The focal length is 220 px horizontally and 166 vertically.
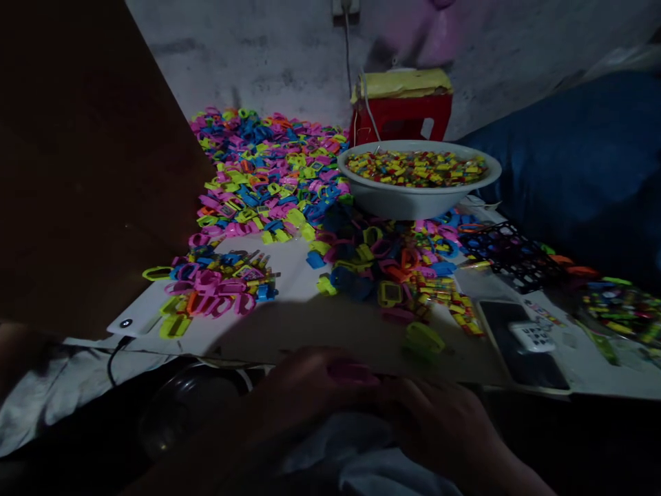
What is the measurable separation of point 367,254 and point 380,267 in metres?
0.046

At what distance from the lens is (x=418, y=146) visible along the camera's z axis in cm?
56.4

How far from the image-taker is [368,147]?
611mm

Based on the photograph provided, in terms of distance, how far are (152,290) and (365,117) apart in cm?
84.1

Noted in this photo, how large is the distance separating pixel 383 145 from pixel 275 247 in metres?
0.474

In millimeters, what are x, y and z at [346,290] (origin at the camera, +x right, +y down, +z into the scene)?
(30, 111, 434)

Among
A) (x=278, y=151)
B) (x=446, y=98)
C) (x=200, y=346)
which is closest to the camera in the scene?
(x=200, y=346)

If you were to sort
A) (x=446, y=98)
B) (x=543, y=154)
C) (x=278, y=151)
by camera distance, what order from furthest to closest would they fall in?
1. (x=278, y=151)
2. (x=446, y=98)
3. (x=543, y=154)

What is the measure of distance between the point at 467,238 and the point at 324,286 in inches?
14.16

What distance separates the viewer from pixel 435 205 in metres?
0.533

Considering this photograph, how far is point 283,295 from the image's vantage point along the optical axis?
0.447 meters

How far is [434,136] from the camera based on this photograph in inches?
28.18

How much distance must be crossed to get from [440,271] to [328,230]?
0.290 meters

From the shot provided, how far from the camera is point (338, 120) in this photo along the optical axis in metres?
1.047

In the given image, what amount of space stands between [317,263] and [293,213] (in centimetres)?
19.4

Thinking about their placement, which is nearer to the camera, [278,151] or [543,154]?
[543,154]

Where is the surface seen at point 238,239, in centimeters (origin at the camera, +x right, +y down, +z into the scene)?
(-25.9, -3.2, 58.7)

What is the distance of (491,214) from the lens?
62.2 centimetres

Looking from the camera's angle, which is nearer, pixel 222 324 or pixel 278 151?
pixel 222 324

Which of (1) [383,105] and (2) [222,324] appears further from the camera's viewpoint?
(1) [383,105]

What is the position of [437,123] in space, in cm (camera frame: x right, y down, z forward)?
(33.0, -51.2, 69.2)

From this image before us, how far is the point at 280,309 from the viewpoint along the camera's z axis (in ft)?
1.431

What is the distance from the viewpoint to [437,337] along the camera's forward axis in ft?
1.194
